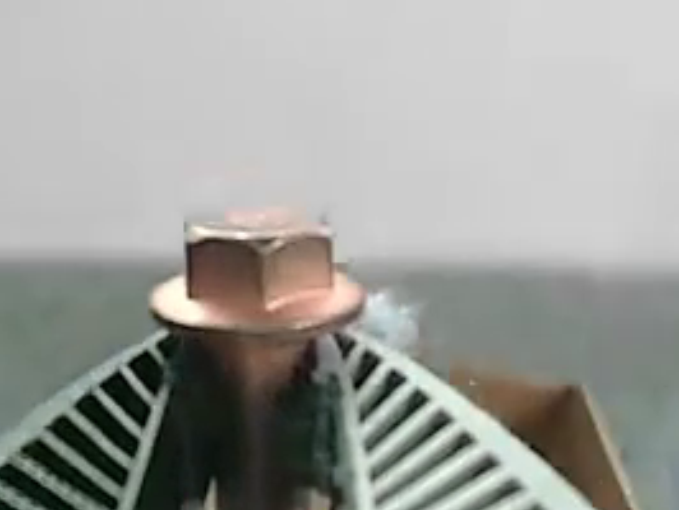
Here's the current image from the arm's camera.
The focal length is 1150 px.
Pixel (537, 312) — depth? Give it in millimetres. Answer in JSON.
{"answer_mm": 607}
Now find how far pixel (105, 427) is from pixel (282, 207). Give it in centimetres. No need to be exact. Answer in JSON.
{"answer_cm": 46}
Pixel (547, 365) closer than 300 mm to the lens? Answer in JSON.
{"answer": false}
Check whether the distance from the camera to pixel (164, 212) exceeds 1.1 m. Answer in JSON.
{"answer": false}
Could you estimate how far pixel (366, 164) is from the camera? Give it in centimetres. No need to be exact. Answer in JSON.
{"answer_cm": 57}
